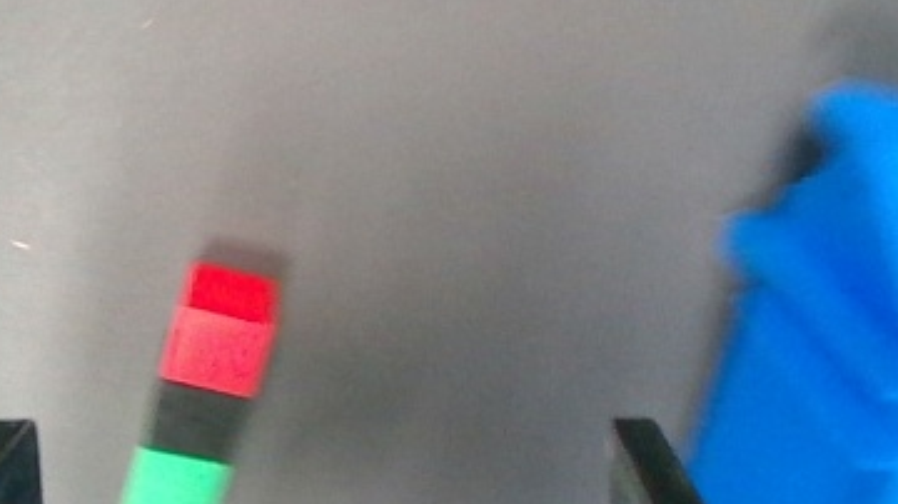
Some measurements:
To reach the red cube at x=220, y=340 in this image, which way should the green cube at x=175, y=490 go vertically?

up

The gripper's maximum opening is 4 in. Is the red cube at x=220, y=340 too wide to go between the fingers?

no

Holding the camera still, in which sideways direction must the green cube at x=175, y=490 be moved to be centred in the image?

right

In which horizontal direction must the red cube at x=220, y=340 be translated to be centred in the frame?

right

